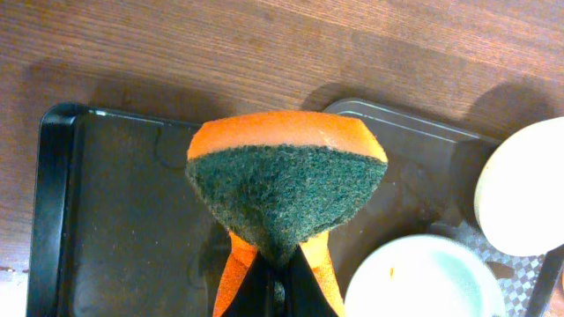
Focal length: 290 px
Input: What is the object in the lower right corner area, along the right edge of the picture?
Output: It's a rounded white object, possibly a dish or cup, though its exact identity isn't clear.
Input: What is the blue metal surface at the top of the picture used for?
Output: The surface at the top isn't blue metal; it's brown and looks like wood grain.
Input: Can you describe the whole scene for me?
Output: A wrist or gripper camera looks down at a wood-grain surface with dark trays on it. An orange and dark green sponge-like item is in the middle, just above the black gripper fingers. Rounded white objects sit toward the right side.
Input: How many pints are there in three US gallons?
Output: There are 24 US pints in three US gallons.
Input: Quick one: the sponge at column 286, row 186 nearer the lens than point column 300, row 72? Yes or no?
Output: Yes
Input: Tell me whether point column 249, row 171 is closer to the camera than point column 140, row 268. Yes or no?
Output: Yes
Input: How much distance lies between point column 221, row 48 and the sponge at column 286, row 186, point to point? Report lengths in cm. Digits only.
Output: 26
